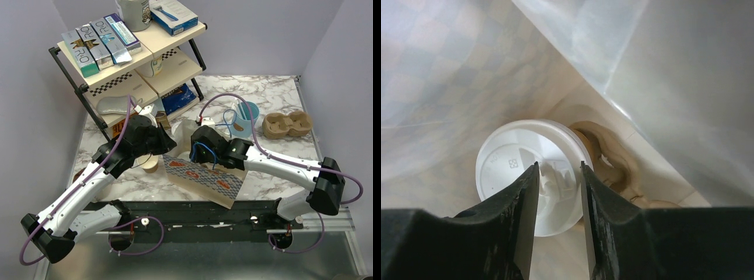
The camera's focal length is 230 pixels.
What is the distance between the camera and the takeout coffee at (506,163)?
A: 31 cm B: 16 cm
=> B
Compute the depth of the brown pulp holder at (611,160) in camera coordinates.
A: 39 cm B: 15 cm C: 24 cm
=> C
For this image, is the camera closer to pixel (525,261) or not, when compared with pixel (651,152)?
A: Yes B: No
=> A
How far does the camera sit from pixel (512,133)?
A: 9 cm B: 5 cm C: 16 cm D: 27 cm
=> C
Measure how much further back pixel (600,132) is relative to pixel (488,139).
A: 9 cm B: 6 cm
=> A
